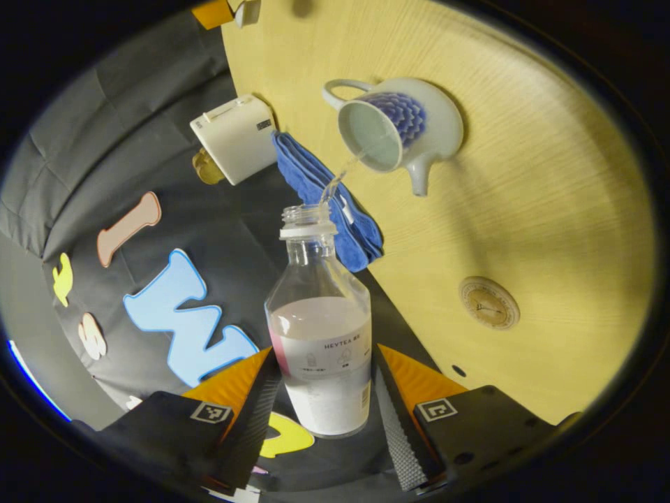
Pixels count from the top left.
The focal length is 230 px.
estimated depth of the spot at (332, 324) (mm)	98
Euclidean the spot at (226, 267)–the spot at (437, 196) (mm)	467
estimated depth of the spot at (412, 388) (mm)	81
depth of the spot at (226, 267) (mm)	481
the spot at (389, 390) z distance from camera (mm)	82
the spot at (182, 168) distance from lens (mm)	455
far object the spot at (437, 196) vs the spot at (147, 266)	spot at (147, 266)
